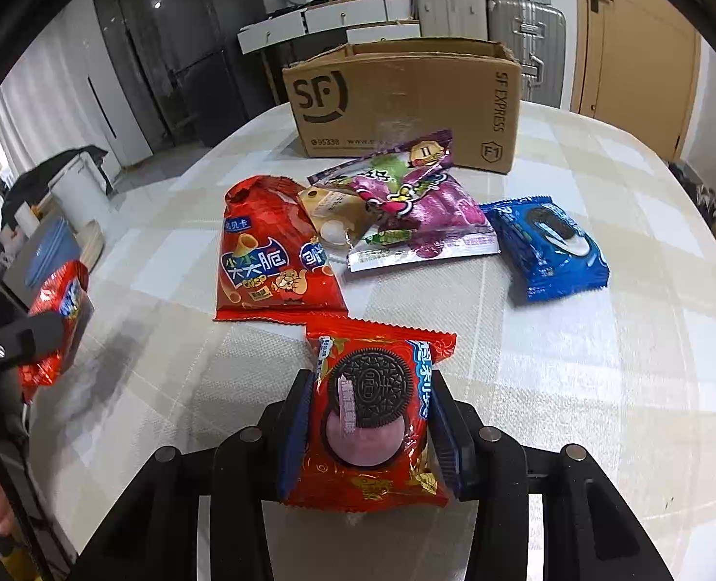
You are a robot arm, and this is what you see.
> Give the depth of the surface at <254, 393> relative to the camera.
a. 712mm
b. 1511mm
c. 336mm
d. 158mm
d. 158mm
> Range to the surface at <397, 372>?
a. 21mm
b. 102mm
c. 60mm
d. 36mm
b. 102mm
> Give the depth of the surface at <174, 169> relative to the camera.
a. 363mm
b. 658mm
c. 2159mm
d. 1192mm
c. 2159mm
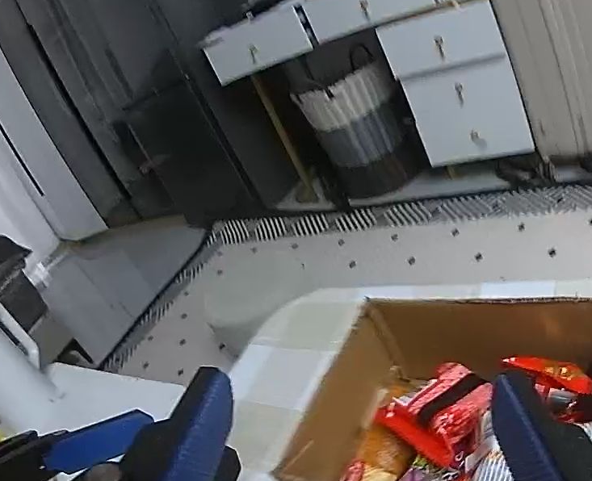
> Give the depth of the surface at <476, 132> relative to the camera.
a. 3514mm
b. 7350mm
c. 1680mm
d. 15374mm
c. 1680mm
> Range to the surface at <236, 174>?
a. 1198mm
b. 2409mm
b. 2409mm
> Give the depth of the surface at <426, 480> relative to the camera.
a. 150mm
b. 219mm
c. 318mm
c. 318mm
